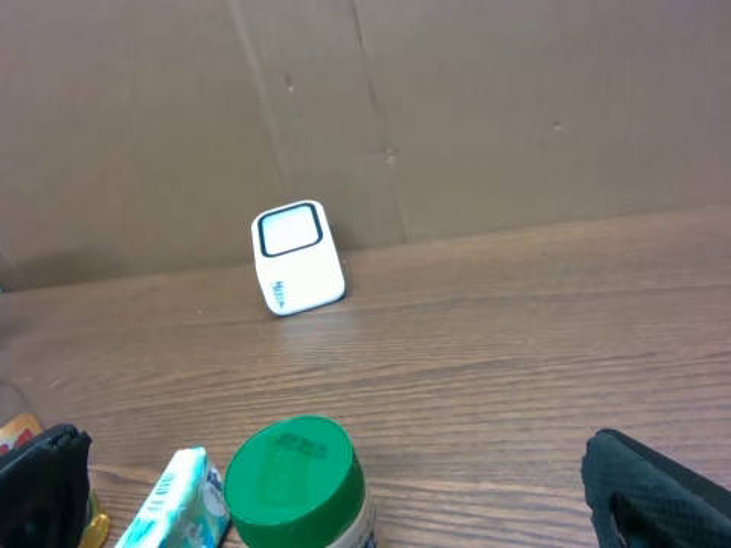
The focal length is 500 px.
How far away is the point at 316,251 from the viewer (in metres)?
0.535

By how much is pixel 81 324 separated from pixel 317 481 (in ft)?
1.913

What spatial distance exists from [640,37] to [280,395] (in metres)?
0.485

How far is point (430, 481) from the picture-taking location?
0.309 metres

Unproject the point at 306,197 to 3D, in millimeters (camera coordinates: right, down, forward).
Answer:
(-80, -104, 664)

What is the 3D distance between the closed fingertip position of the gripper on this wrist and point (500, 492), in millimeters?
233

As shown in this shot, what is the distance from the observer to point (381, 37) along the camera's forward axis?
0.544 metres

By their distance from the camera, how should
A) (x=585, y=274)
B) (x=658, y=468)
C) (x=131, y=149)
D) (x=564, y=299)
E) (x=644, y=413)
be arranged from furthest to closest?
(x=131, y=149)
(x=585, y=274)
(x=564, y=299)
(x=644, y=413)
(x=658, y=468)

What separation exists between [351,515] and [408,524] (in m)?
0.082

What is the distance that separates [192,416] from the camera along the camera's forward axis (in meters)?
0.427

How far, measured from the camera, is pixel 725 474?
0.271 meters

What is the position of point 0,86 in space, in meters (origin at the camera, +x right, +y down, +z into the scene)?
(-0.539, -0.278, 0.703)

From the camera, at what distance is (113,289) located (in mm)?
765

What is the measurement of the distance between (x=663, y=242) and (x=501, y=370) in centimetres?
24.7

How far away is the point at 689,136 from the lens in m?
0.522

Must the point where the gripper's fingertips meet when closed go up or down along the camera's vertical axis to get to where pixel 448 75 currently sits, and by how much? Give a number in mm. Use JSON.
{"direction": "up", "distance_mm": 254}

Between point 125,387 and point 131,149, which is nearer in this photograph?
point 125,387

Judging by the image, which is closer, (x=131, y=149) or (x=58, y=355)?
(x=58, y=355)

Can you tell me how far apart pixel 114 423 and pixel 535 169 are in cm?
51.4

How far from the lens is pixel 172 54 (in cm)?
61.1

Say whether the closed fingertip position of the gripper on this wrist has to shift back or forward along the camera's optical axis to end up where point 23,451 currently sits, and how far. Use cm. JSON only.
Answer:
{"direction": "back", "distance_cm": 1.8}

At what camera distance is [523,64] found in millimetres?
525

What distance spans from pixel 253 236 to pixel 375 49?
253 mm

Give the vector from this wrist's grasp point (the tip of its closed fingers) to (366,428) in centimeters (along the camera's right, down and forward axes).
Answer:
(0.4, 8.0, 27.0)

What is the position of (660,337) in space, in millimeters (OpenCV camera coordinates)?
(222, 48, 378)

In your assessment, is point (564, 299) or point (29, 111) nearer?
point (564, 299)

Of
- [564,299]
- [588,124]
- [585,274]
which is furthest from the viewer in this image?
[588,124]
